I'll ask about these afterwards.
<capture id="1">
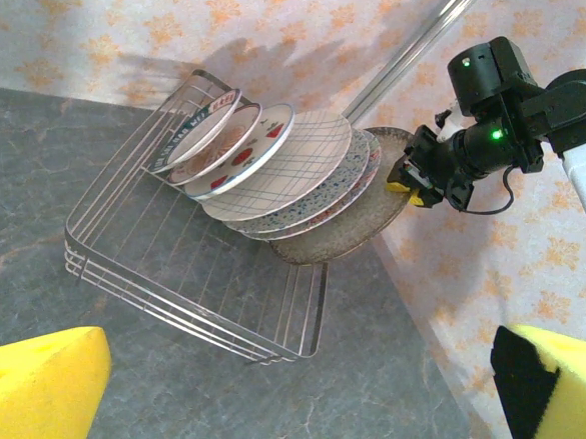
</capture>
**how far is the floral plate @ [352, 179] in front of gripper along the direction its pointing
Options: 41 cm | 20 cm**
41 cm

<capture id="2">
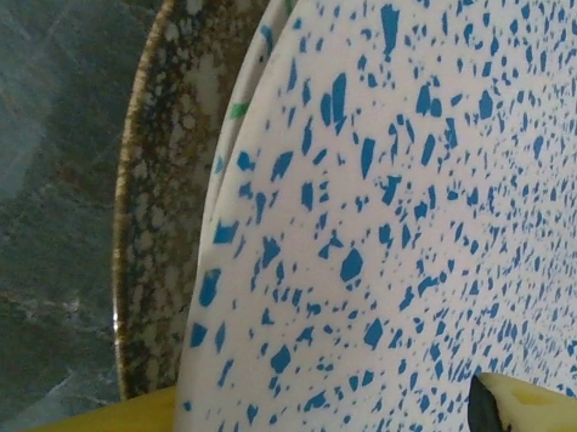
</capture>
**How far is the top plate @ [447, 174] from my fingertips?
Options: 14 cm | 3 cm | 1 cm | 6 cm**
6 cm

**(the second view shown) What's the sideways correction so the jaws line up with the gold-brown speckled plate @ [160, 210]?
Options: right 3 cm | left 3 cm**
left 3 cm

